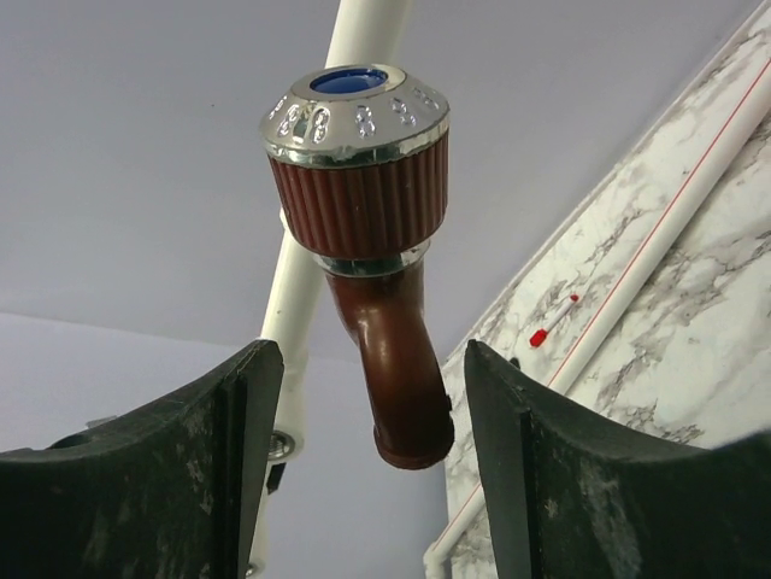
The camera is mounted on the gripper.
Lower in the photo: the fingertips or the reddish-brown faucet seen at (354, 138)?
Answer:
The fingertips
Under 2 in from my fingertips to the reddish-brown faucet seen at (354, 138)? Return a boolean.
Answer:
False
